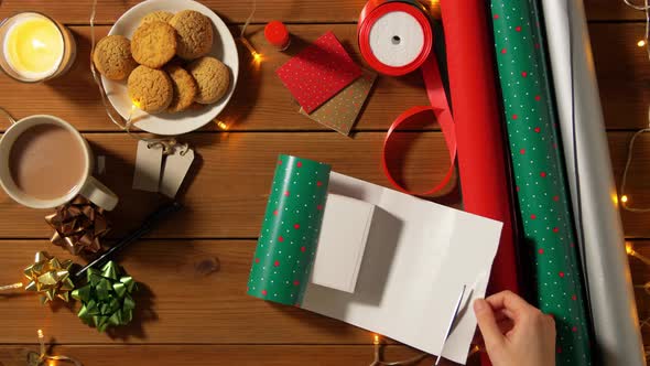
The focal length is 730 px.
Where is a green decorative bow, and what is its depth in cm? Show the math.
Location: (107, 298)
Edges: (97, 329), (117, 265)
Size in pixels = √((117 - 97)² + (329 - 265)²) = 67 px
True size ≈ 6.9 cm
Distance from the camera = focal length · true size / size in pixels = 730 · 6.9 / 67 = 75.2 cm
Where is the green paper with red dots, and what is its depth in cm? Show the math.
Location: (290, 230)
Edges: (273, 301), (306, 159)
Size in pixels = √((306 - 273)² + (301 - 159)²) = 146 px
True size ≈ 14.4 cm
Distance from the camera = focal length · true size / size in pixels = 730 · 14.4 / 146 = 72.0 cm
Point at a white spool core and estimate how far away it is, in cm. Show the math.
Location: (397, 39)
Edges: (388, 65), (405, 12)
Size in pixels = √((405 - 388)² + (65 - 12)²) = 56 px
True size ≈ 5.8 cm
Distance from the camera = focal length · true size / size in pixels = 730 · 5.8 / 56 = 75.6 cm
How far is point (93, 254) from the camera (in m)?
0.774
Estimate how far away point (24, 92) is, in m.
0.783
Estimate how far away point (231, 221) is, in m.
0.776
